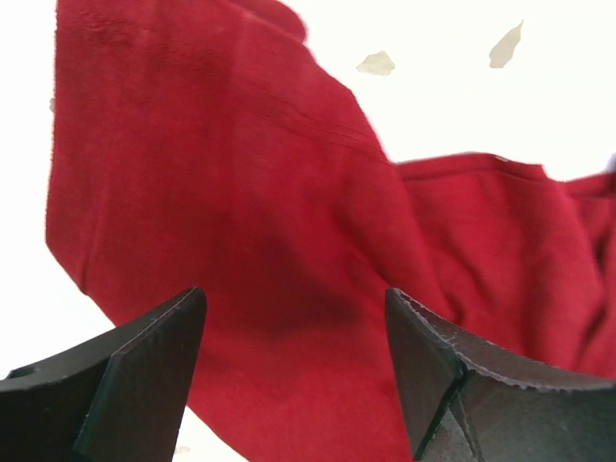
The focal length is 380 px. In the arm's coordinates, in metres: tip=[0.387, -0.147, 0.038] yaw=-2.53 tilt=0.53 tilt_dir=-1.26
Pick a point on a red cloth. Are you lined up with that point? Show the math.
Red cloth: at (218, 167)
Where the gripper would land: (287, 274)
Offset right in the image ~ -0.026 m
Offset up in the image ~ 0.048 m
Image right, in the arm's axes = (cos(yaw), sin(yaw)) = (cos(-2.53), sin(-2.53)) = (-0.819, -0.574)
Image up, in the arm's axes = (-sin(yaw), cos(yaw)) = (0.574, -0.819)
Move = offset right * image right + offset up * image up = -0.026 * (-0.819, -0.574) + 0.048 * (0.574, -0.819) = (0.049, -0.024) m
New position = tip + move = (0.387, -0.147) + (0.049, -0.024) = (0.436, -0.171) m
Length of the move = sqrt(0.049**2 + (-0.024)**2) = 0.055 m
Lined up (within 0.02 m)? 0.055 >= 0.02, so no
